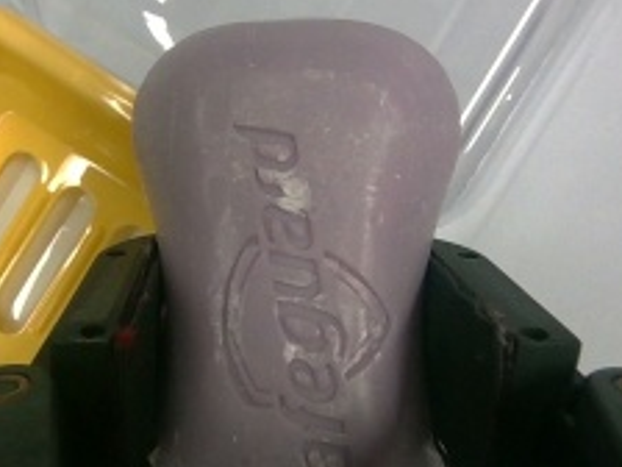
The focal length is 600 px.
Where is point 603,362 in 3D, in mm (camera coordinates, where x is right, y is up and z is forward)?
(73, -33, 162)

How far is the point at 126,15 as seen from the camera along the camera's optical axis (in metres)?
0.16

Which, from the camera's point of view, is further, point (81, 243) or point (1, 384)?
point (81, 243)

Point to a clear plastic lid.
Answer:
(501,18)

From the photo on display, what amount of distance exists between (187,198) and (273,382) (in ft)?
0.09

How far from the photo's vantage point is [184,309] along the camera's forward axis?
0.270 ft

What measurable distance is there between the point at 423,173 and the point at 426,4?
0.09 m

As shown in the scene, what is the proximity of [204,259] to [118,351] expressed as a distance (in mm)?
18

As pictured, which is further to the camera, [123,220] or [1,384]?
[123,220]

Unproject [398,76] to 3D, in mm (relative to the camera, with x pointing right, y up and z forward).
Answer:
(12, 21, 86)

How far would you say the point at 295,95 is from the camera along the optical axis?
0.08 metres

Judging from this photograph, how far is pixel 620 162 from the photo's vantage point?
0.536ft

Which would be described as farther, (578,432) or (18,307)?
(18,307)

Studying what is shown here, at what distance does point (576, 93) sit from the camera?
0.16 m

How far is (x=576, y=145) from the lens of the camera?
0.16 meters

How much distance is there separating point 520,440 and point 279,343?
0.104ft

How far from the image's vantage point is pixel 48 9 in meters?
0.16

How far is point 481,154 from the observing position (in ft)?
0.53

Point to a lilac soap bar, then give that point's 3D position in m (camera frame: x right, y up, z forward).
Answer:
[295,321], at (-0.002, -0.012, 0.080)
